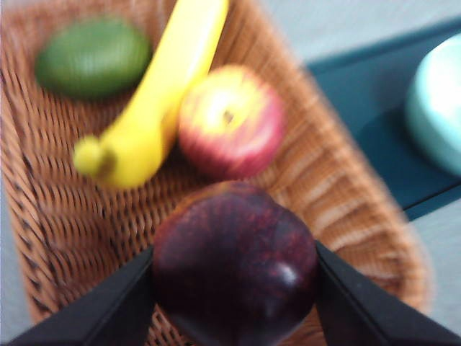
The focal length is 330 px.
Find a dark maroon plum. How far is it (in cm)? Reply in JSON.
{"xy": [235, 255], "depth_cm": 9.1}
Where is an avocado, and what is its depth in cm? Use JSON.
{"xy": [98, 57], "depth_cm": 23.2}
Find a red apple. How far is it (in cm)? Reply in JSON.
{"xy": [231, 114], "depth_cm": 19.8}
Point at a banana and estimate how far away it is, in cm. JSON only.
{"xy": [120, 158], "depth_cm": 17.8}
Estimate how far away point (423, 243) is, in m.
0.252
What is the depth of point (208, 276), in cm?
9.1
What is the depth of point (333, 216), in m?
0.218
